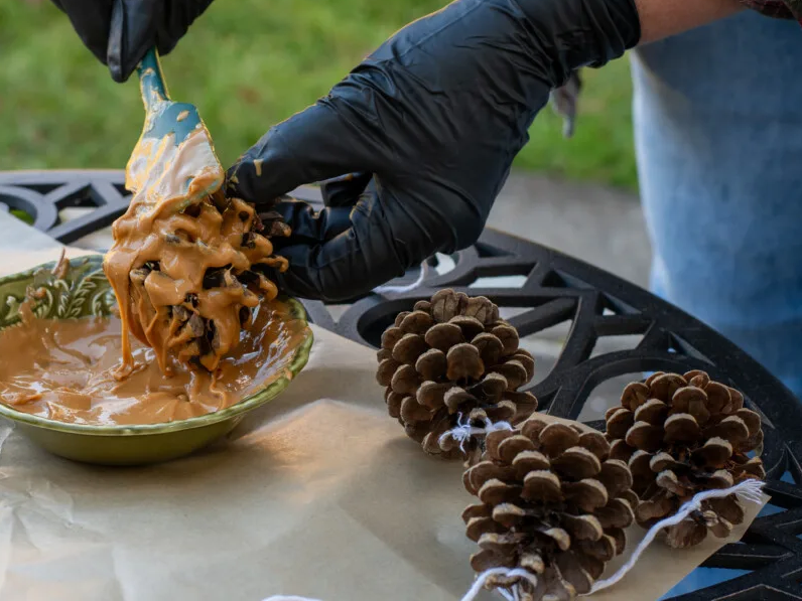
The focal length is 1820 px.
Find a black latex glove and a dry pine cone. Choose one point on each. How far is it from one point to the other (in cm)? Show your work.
Black latex glove: pixel (437, 120), depth ≈ 79.0 cm
Dry pine cone: pixel (685, 450), depth ≈ 72.2 cm
Gap across the image ≈ 16.2 cm
Depth gap = 79.0 - 72.2 = 6.8 cm
Straight-line distance = sqrt(gap across the image^2 + depth gap^2) = sqrt(16.2^2 + 6.8^2) = 17.6 cm
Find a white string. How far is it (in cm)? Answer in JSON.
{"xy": [679, 516], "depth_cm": 70.4}
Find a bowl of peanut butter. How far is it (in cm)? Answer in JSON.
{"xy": [132, 345], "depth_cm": 81.4}
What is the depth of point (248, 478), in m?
0.766
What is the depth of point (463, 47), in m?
0.793
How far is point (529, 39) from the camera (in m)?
0.794
